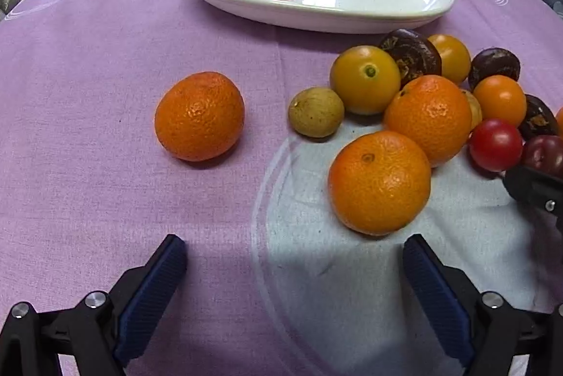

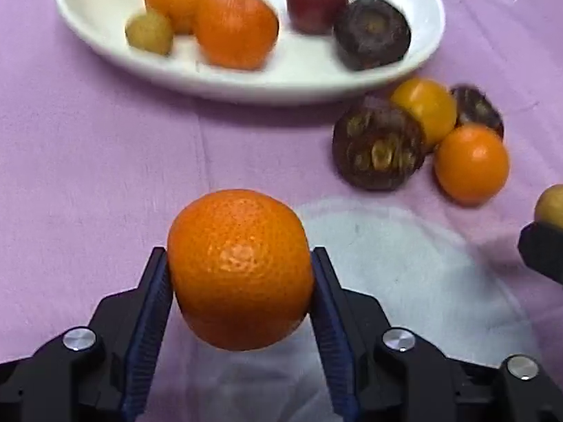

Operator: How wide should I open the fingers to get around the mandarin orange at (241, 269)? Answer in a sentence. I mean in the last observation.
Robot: I'd put it at 36mm.
